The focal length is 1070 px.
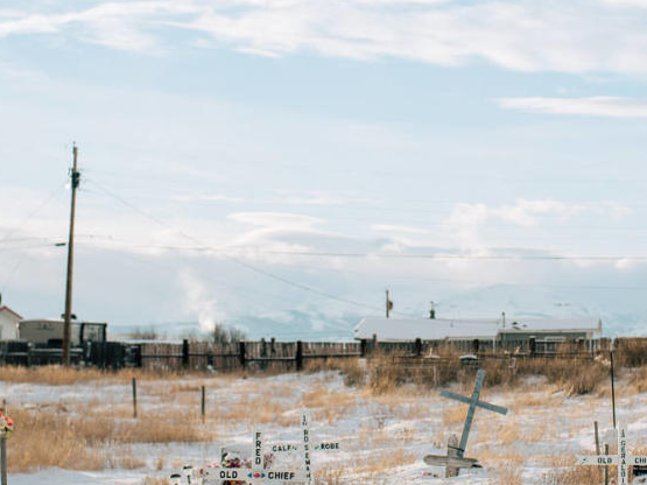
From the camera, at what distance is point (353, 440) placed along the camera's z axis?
23.9 metres

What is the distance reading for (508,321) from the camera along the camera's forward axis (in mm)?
60660

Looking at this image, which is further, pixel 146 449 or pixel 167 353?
pixel 167 353

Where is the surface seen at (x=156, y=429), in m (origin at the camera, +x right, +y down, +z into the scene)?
(-3.50, 4.00, 23.67)

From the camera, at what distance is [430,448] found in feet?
71.3

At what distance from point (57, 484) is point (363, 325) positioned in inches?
1715

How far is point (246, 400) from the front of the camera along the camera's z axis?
108 ft

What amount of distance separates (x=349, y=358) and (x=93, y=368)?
33.3 feet

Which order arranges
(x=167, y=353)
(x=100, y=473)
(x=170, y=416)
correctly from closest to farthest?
(x=100, y=473) < (x=170, y=416) < (x=167, y=353)

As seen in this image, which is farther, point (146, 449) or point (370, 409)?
point (370, 409)

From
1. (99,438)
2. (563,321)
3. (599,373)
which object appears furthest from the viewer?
(563,321)

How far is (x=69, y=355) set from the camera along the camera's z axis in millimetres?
44908

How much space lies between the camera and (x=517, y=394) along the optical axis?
32019 millimetres

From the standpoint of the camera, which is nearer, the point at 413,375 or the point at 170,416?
the point at 170,416

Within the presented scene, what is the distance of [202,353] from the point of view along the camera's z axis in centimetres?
4694

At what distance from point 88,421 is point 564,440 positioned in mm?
10622

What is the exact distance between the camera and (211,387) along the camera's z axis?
37447mm

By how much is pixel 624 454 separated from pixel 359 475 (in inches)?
250

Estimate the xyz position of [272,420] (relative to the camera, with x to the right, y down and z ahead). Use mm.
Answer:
(-1240, 4480, 27513)

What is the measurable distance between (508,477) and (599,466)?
1458 millimetres

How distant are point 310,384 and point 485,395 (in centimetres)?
766

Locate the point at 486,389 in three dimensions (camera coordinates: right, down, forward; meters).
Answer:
(5.15, 4.65, 33.49)

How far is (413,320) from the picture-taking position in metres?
61.6
